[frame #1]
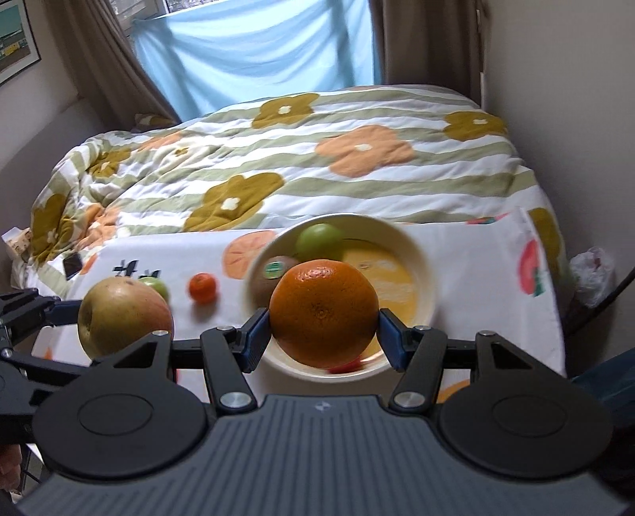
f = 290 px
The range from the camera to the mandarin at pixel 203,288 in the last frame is 32.5 cm.
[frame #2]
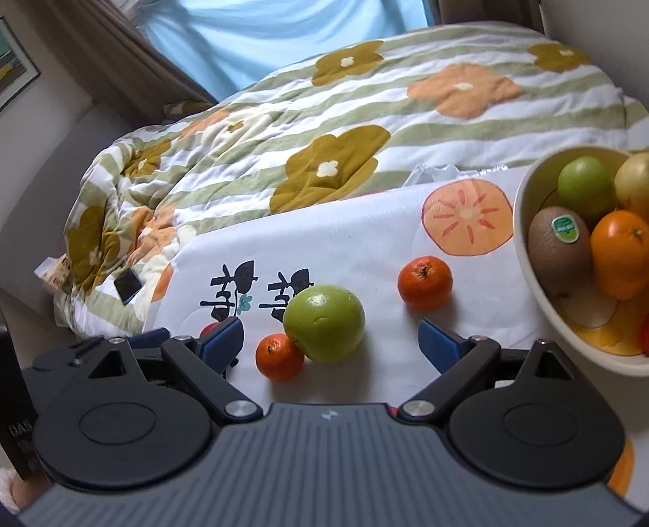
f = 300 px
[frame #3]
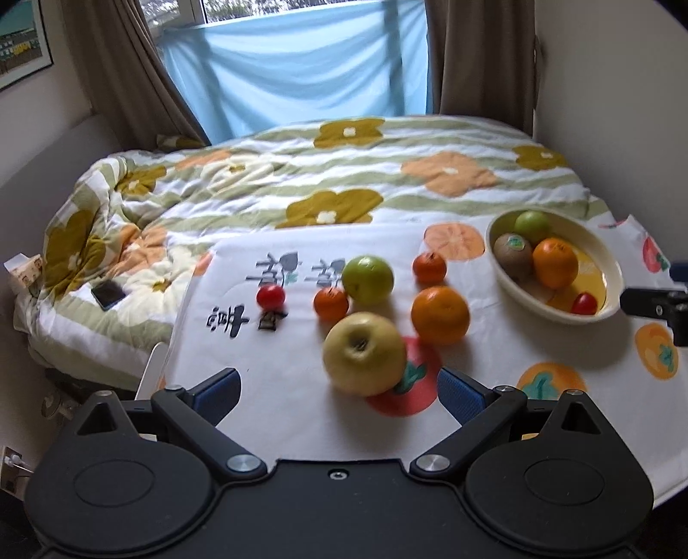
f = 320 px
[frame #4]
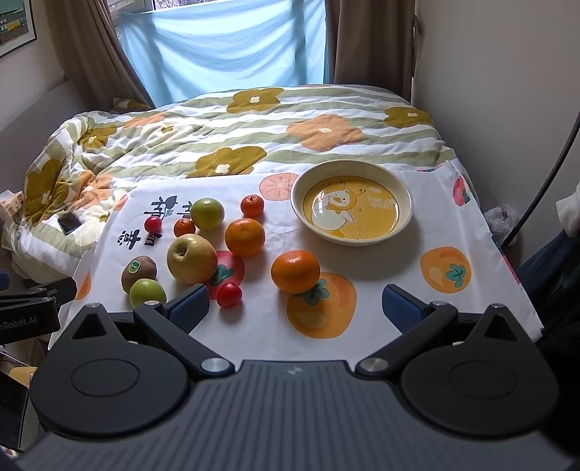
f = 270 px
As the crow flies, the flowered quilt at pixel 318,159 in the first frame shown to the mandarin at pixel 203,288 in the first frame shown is 59.5 cm.
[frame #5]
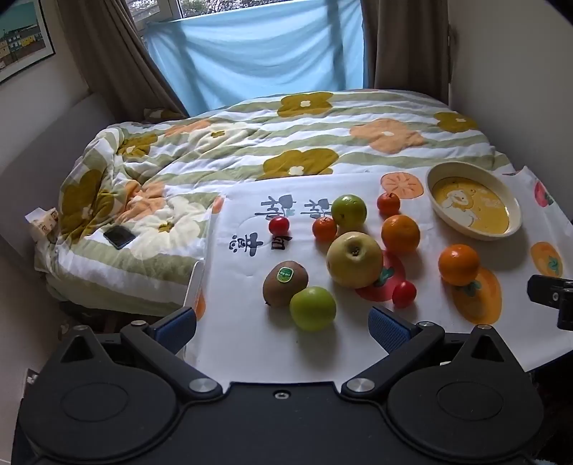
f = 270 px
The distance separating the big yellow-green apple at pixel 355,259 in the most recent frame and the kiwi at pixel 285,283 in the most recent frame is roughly 8.7 cm.
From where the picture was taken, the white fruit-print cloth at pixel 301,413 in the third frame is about 27.5 cm away.
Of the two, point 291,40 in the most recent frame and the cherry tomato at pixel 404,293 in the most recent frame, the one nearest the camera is the cherry tomato at pixel 404,293 in the most recent frame.
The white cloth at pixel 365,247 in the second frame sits 26.0 cm from the camera.
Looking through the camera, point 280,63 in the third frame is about 122.9 cm away.
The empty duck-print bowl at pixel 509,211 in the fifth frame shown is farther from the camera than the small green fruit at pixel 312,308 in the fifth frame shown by 6.6 cm.
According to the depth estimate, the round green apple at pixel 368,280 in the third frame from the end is 31.8 cm from the camera.
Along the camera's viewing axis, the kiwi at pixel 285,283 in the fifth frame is 32.0 cm out.
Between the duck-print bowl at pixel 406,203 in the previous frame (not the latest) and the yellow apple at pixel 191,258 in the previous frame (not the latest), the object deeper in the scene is the duck-print bowl.
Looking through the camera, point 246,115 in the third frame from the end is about 141.8 cm away.
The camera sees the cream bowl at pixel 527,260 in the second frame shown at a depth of 16.2 cm.
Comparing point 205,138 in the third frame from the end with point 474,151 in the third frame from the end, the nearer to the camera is point 474,151 in the third frame from the end.
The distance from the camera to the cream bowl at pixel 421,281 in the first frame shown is 29.0 cm.
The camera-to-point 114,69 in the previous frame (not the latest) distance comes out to 125.0 cm.
